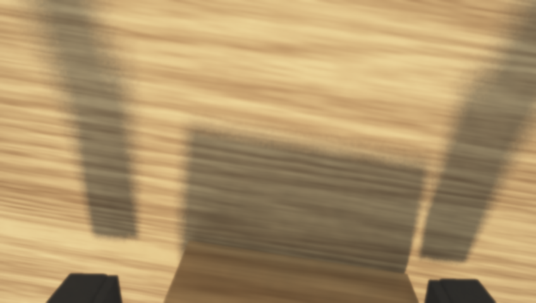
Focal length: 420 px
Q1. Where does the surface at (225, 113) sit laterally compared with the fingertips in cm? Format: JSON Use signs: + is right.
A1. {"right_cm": -1.1}

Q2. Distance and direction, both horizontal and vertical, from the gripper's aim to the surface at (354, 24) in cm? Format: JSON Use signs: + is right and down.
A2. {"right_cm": 1.6, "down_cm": -6.0}

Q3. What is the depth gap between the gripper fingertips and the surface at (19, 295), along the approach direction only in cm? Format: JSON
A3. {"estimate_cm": 1.3}

